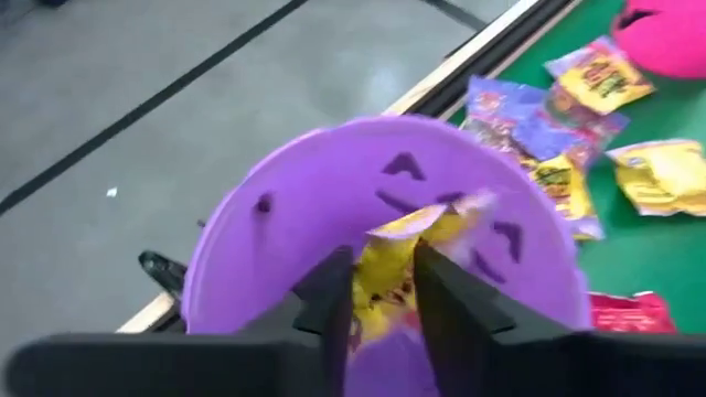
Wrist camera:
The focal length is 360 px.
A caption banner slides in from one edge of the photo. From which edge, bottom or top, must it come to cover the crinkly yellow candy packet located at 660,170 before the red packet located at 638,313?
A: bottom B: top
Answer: B: top
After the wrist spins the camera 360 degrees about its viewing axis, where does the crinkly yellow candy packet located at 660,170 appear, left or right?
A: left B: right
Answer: B: right
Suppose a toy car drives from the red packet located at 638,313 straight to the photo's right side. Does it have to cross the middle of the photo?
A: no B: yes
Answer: A: no
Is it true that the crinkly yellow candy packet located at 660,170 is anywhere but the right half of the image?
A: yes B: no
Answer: B: no
